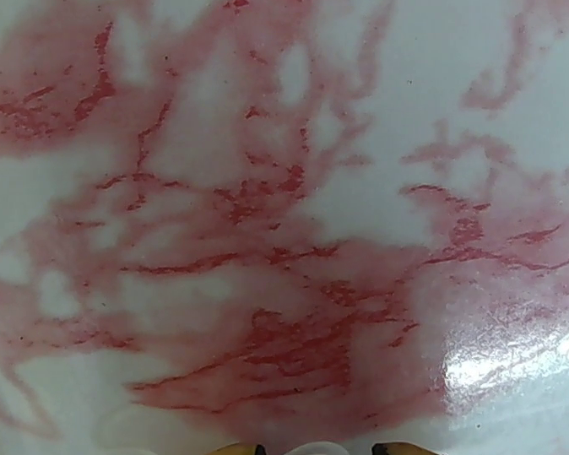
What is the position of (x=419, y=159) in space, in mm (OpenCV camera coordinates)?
(20, -10, 82)

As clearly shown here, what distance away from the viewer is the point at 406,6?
0.247ft

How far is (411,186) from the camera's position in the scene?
83 mm

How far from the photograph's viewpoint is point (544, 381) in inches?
3.75

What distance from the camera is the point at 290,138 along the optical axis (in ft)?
0.27

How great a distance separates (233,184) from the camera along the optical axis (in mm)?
83

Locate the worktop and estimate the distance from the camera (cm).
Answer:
(299, 87), 7.9 cm

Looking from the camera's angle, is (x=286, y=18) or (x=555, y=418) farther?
(x=555, y=418)

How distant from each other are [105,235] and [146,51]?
28 millimetres

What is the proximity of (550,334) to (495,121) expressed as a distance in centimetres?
4.0

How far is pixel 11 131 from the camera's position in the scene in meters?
0.08

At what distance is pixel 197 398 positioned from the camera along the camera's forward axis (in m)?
0.09

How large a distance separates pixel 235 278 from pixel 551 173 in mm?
52

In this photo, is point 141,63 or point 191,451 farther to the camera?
point 191,451

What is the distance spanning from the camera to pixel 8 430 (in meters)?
0.10

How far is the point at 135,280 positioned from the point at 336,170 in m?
0.04

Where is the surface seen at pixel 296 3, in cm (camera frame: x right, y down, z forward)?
(0.1, -3.1, 7.5)
